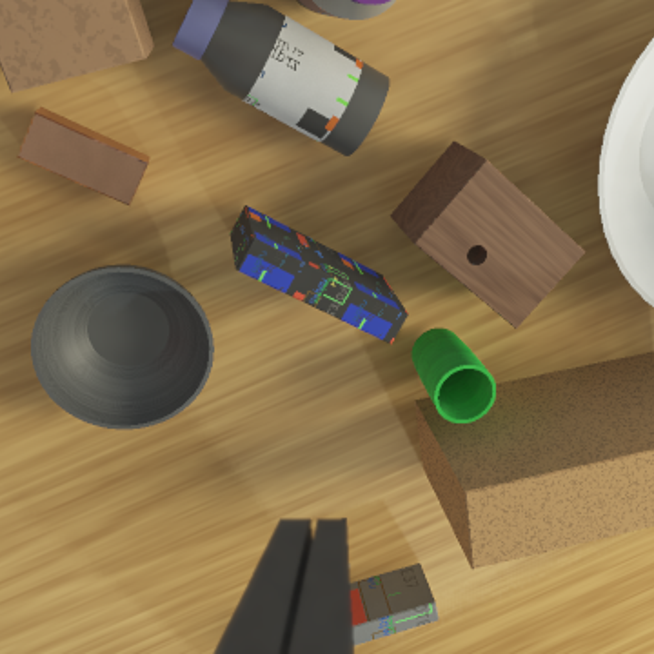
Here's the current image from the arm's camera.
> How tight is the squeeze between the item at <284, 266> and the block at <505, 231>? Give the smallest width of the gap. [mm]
27
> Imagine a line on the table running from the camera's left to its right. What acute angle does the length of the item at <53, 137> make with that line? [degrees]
27
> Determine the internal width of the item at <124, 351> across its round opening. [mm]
80
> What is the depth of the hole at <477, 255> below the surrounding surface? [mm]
12
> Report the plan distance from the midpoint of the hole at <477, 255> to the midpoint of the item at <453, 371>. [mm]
73
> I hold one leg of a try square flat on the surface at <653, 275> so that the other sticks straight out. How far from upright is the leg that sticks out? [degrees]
48
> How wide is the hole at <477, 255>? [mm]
10
